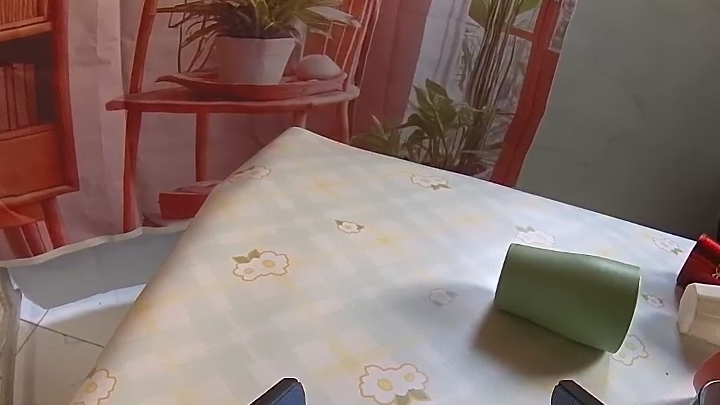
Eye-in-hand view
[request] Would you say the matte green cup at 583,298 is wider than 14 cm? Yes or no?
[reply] no
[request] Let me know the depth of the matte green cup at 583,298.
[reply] Estimated at 35.1 cm.
